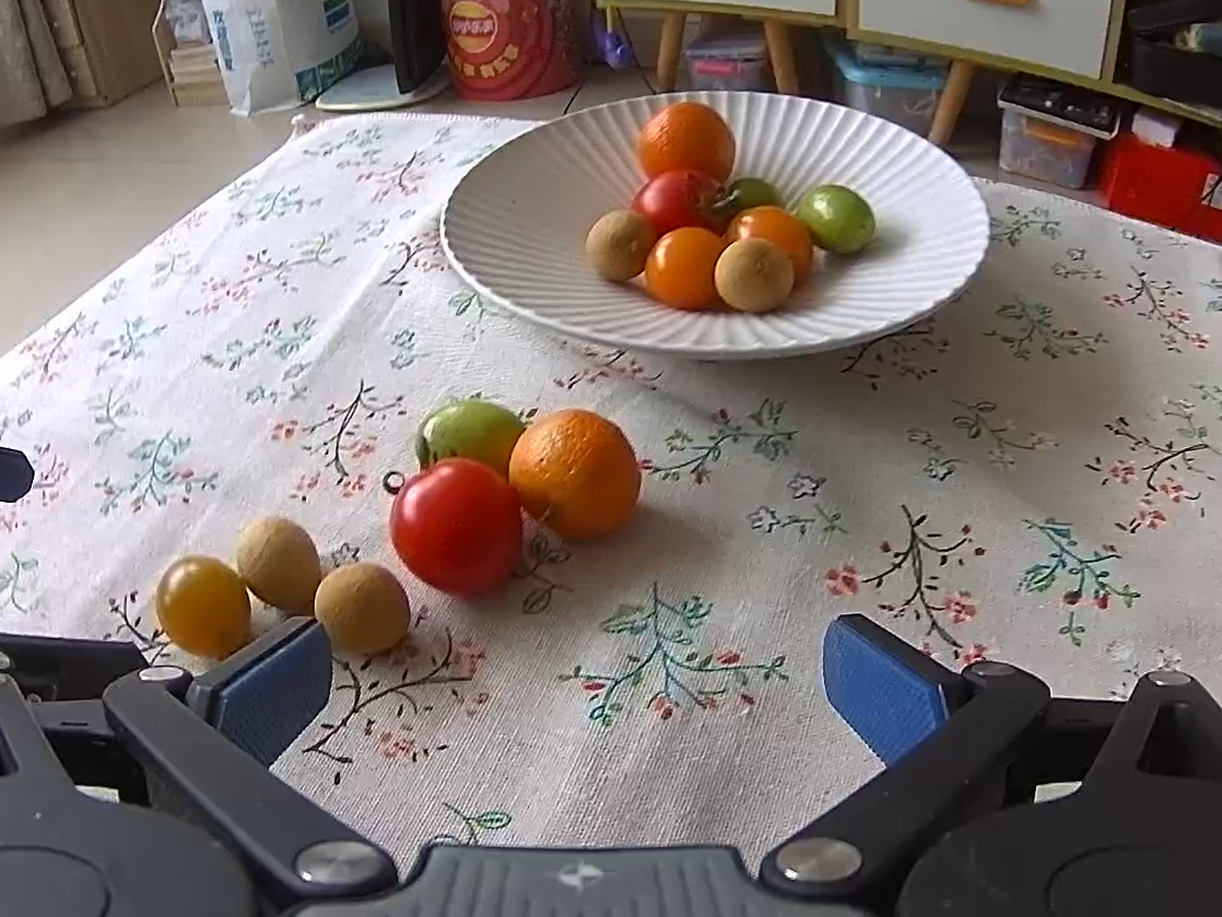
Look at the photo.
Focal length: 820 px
**Question:** How wide is the red tomato located at <459, 514> where the fingers would close on it? Reply in plain English.
**Answer:** The breadth of the red tomato located at <459, 514> is about 35 millimeters.

**Question:** How far off is the red tomato located at <459, 514> from whoever took this picture? Reply in plain English.
**Answer:** Seen from the camera, the red tomato located at <459, 514> lies at a depth of 209 millimeters.

**Question:** Estimate the distance from the camera to the white ribbed plate located at <526, 203>. Reply in plain English.
**Answer:** Judging by eye, the white ribbed plate located at <526, 203> is 324 millimeters from the camera.

